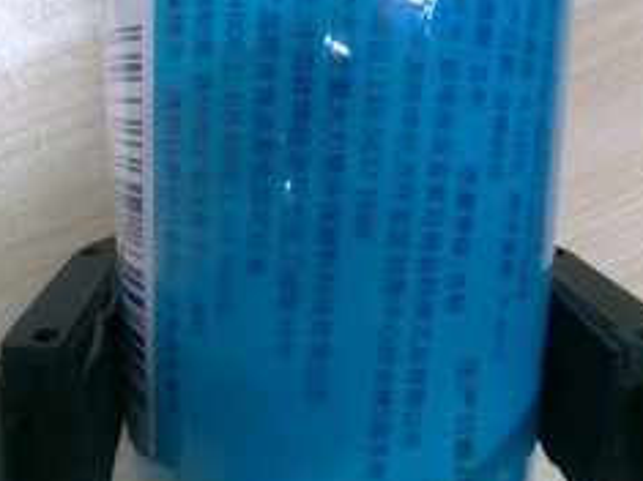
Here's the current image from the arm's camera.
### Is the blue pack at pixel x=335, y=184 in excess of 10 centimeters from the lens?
no

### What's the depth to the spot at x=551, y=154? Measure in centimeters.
7.1 centimeters

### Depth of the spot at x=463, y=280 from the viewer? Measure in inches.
2.5 inches

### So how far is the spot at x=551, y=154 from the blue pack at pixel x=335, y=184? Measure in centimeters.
2.8 centimeters

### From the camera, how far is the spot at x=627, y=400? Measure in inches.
2.9 inches

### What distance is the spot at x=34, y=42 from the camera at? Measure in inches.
3.6 inches

